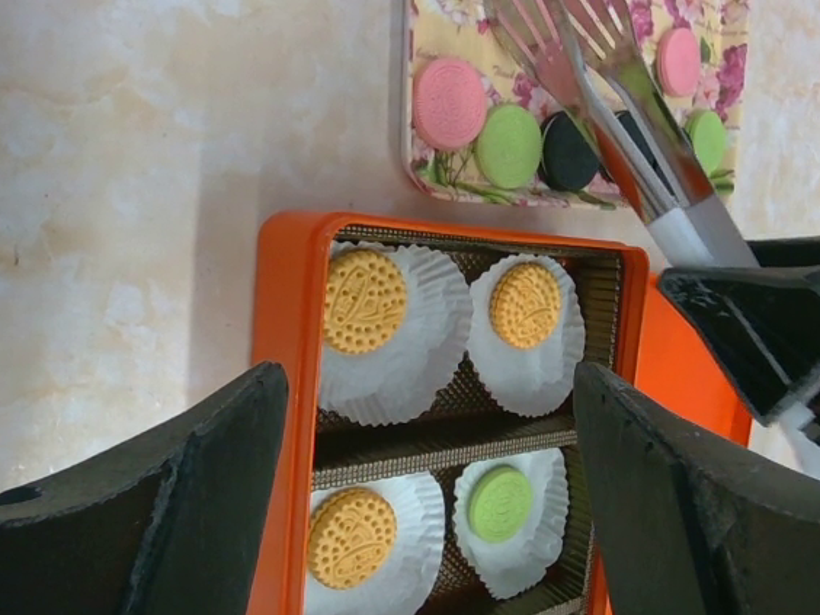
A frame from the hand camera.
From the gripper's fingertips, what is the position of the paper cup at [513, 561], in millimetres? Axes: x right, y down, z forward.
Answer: 51, 141, 225
